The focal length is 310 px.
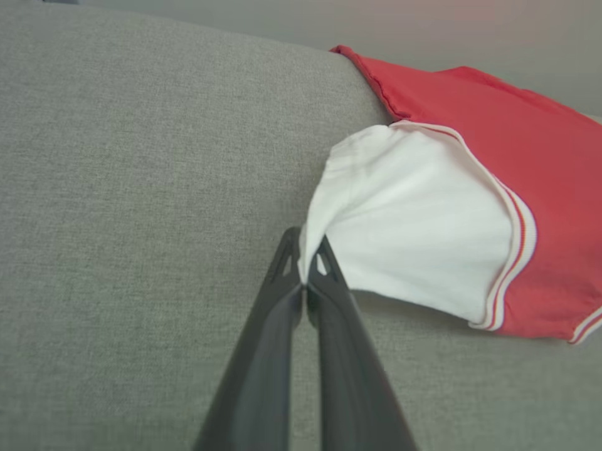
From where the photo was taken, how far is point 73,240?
6.10 inches

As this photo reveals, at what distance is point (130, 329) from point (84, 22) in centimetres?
24.8

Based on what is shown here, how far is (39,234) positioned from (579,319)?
325 mm

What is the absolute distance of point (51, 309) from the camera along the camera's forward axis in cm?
14.1

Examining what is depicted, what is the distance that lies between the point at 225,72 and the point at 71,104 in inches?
4.31

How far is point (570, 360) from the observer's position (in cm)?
20.2

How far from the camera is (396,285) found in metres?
0.138

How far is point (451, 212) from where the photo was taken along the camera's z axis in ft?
0.468

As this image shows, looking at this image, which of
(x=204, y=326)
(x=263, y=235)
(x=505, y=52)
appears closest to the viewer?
(x=204, y=326)

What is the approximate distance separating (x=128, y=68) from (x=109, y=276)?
0.513 feet

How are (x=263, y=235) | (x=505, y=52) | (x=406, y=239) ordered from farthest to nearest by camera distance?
(x=505, y=52) → (x=263, y=235) → (x=406, y=239)

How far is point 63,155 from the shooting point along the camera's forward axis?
0.568 ft

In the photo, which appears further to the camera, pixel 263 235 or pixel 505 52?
pixel 505 52

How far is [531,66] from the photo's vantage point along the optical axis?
51.4 cm

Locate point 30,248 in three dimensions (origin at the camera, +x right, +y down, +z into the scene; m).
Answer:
(-0.138, 0.012, 0.149)

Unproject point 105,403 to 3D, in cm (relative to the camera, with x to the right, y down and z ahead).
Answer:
(-8.7, 7.9, 13.2)

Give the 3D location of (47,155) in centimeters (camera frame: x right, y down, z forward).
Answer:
(-14.9, -4.1, 17.1)

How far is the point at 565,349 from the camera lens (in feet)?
0.670

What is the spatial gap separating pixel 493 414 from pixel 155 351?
0.188 m

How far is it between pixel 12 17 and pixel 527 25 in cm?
64.0

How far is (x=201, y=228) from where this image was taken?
174mm

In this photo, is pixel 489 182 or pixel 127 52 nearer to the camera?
pixel 489 182
